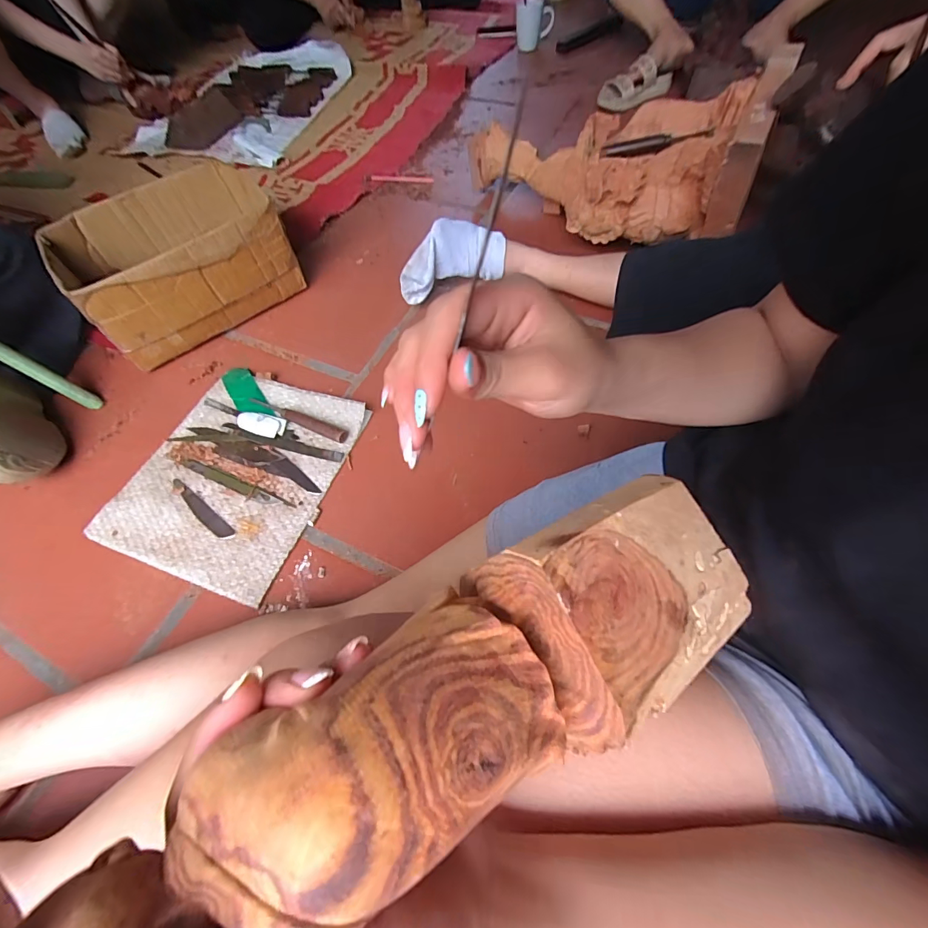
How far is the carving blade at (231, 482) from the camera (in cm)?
58.5
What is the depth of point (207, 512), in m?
0.569
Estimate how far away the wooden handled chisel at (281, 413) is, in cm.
62.7
